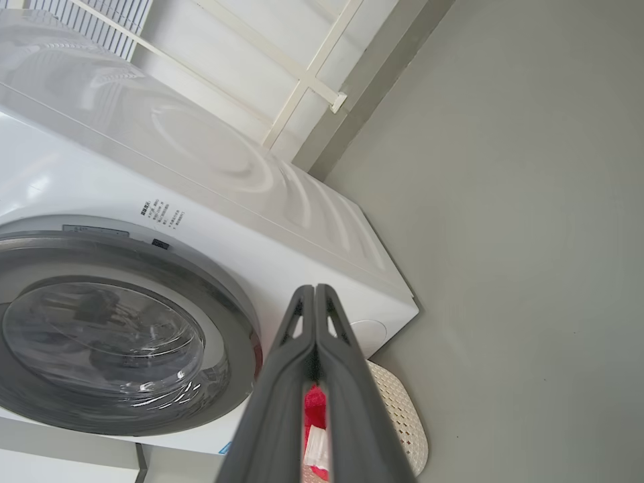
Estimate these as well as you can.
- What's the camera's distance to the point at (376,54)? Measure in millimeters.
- 1102 mm
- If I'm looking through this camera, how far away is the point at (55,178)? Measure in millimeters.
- 355 mm
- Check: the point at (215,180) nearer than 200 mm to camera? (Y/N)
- N
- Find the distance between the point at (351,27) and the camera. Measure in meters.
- 1.145 m
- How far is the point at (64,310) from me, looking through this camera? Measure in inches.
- 18.8 in
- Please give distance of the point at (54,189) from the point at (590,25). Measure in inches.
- 33.4 in
